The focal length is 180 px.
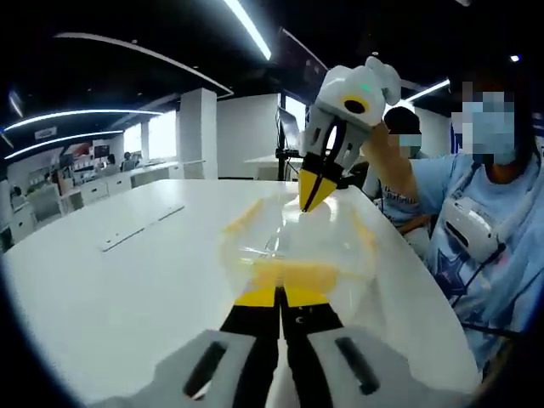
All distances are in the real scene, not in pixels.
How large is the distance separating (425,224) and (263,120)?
466.0cm

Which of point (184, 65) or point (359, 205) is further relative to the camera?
point (184, 65)

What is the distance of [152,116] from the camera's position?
14.633 feet

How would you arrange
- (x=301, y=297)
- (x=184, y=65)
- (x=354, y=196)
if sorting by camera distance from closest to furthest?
(x=301, y=297)
(x=354, y=196)
(x=184, y=65)

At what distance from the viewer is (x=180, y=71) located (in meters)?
2.55

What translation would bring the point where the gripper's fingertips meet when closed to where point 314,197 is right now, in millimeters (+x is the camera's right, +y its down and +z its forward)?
(49, -57, 90)

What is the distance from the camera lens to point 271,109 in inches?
175.67

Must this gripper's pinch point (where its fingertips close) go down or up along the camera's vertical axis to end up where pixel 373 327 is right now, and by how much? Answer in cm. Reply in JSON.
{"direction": "down", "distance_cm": 7.3}

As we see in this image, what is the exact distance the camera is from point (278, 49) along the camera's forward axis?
2381mm

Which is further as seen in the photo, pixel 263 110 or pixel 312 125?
pixel 263 110

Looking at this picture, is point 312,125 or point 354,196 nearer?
point 312,125

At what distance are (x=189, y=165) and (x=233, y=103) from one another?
2.24 metres

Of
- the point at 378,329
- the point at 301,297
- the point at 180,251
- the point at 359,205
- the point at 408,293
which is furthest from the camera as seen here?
the point at 359,205

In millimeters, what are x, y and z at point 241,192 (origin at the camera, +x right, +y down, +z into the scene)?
(-133, -40, 684)

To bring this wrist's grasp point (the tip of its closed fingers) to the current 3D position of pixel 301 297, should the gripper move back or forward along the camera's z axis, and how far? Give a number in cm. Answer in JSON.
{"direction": "back", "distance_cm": 3.4}

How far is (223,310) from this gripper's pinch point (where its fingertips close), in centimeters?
9.2

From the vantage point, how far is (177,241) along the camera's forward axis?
30.2 cm

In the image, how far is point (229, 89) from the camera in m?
4.05

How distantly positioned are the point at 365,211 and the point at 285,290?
43.9 centimetres

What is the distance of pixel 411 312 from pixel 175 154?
5.80 m

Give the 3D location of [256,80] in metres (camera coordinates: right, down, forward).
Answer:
(-0.499, -3.040, 3.679)

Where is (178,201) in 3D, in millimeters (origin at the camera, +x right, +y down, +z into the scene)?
(-350, -4, 571)

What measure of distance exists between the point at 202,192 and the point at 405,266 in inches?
28.33

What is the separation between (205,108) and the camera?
3.84m

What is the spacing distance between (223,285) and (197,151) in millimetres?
4442

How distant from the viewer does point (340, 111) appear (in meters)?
0.16

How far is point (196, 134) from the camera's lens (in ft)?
12.74
